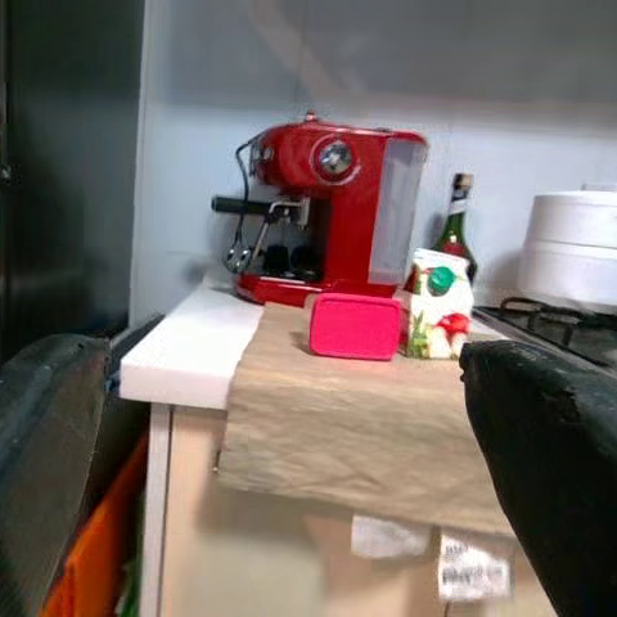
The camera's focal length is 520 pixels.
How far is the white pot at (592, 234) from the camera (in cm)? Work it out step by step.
Real size: about 16.5 cm
Opposite edges: (585, 309), (597, 191)
Apparent size = sqrt((597 - 585)^2 + (309 - 191)^2) = 119 px
Distance = focal length * real size / apparent size = 520 * 16.5 / 119 = 72.1 cm
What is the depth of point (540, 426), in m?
0.075
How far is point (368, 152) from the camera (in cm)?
73.6
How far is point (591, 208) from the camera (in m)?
0.727
